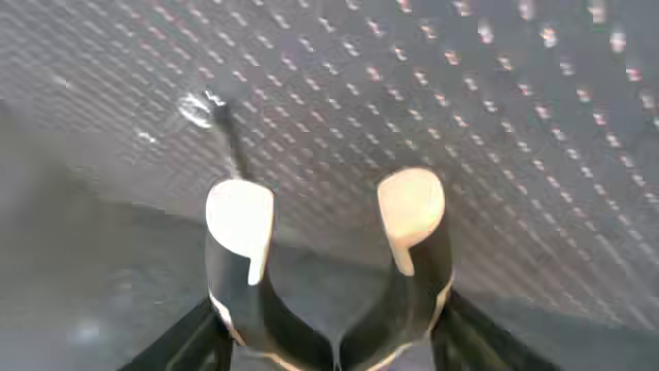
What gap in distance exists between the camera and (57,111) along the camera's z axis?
379 mm

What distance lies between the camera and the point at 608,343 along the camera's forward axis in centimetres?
31.3

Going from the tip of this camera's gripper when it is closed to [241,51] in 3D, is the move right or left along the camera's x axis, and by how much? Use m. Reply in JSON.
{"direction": "left", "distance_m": 0.054}

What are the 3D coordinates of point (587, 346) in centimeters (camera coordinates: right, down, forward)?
(25.2, 15.2, 31.4)

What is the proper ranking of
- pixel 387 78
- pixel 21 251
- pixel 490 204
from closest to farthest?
pixel 387 78 < pixel 490 204 < pixel 21 251

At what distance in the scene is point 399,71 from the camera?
0.195 m

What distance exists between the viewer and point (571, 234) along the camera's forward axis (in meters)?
0.286

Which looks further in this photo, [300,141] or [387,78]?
[300,141]

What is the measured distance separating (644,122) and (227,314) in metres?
0.228

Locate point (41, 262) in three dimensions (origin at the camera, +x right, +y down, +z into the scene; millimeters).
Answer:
(-356, 96, 419)

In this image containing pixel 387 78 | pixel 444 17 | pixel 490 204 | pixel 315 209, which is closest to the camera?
pixel 444 17

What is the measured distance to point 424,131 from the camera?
0.232m

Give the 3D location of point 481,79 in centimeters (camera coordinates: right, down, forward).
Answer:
(8.8, -5.9, 18.4)

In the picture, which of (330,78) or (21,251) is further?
(21,251)

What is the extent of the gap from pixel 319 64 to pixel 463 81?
86 mm

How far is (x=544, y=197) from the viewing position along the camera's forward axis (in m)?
0.258

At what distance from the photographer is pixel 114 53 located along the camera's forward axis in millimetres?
261

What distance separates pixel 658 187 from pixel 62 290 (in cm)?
58.0

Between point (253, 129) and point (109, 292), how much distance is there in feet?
0.925

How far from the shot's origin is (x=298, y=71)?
21.9cm

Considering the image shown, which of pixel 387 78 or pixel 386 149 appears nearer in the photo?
pixel 387 78

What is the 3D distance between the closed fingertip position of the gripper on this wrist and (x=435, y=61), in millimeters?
149

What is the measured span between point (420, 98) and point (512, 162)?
0.086m

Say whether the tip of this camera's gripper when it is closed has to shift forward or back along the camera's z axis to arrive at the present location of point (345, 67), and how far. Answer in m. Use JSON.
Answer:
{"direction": "forward", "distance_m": 0.108}

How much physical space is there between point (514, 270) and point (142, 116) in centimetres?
41.1

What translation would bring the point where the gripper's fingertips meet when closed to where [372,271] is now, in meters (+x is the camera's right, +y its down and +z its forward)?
(0.054, 0.057, 0.269)

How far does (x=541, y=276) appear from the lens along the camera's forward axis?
0.333m
